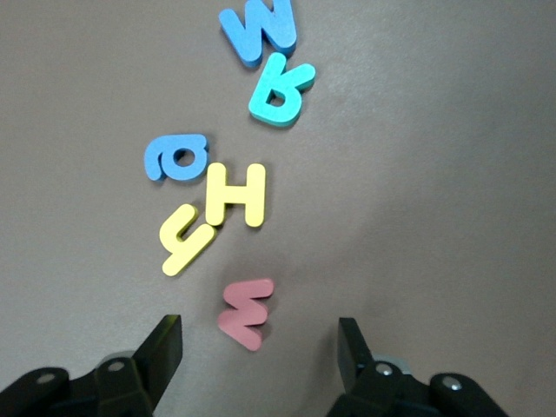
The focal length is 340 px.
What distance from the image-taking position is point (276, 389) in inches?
6.76

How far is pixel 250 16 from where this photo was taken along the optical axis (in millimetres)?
173

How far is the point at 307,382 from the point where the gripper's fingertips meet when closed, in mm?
35

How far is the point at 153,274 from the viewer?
178mm

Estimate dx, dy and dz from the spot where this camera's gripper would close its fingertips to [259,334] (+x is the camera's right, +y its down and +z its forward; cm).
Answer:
(-0.1, 0.0, 0.6)

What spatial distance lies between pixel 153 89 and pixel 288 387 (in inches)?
6.85

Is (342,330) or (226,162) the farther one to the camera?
(226,162)

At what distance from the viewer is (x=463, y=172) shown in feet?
0.559

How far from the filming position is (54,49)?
0.615 feet

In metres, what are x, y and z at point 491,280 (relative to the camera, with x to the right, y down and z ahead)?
(0.105, 0.034, 0.167)

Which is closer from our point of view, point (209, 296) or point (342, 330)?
point (342, 330)

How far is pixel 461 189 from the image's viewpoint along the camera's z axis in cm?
17.0

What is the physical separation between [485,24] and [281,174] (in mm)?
131

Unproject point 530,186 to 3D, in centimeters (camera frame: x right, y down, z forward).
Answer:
(12.6, -1.3, 16.8)

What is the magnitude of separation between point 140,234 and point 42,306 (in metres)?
0.067

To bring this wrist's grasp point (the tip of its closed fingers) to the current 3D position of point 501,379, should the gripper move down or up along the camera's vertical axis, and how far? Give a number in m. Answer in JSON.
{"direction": "down", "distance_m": 0.020}

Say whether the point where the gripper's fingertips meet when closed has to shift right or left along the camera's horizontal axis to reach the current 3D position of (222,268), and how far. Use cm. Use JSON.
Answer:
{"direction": "left", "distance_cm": 2.0}

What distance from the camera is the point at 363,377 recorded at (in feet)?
0.349

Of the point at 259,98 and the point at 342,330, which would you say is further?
the point at 259,98

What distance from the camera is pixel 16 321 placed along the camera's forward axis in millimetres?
182

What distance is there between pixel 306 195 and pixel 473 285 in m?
0.096

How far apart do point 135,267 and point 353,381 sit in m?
0.123

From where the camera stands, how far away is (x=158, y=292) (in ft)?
0.583

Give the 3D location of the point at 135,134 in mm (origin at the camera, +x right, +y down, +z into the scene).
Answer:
(-79, -42, 182)

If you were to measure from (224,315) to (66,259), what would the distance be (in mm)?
93
